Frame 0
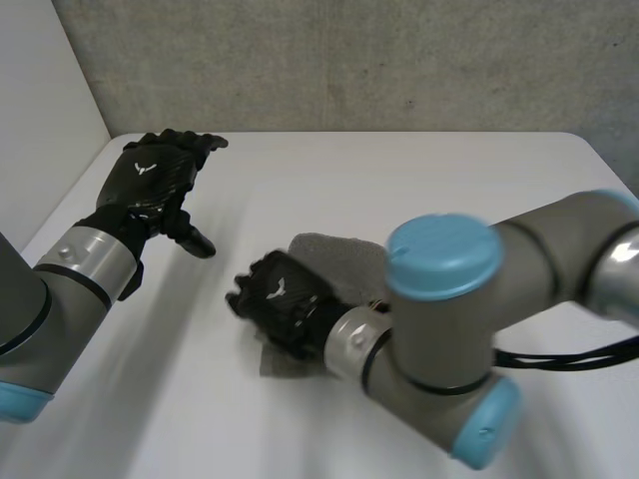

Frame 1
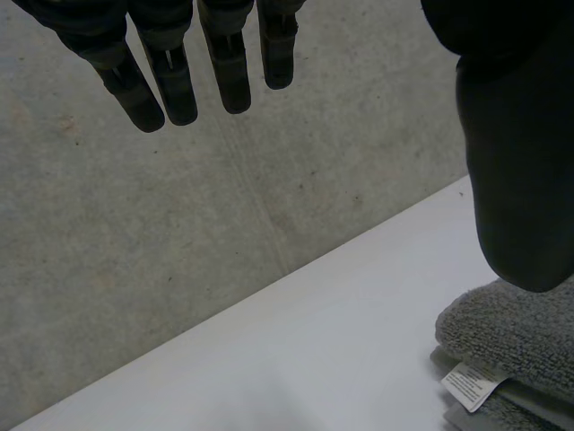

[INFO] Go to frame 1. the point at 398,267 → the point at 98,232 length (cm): 49.1
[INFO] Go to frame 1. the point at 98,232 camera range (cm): 58.6
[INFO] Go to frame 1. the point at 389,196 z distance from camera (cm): 80.7
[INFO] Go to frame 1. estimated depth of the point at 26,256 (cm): 54.9
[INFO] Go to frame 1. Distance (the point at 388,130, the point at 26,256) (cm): 73.8
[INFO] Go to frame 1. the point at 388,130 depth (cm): 80.3
